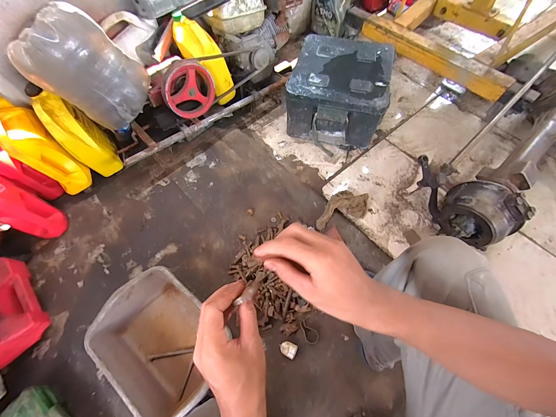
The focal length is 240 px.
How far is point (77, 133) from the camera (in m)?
0.858
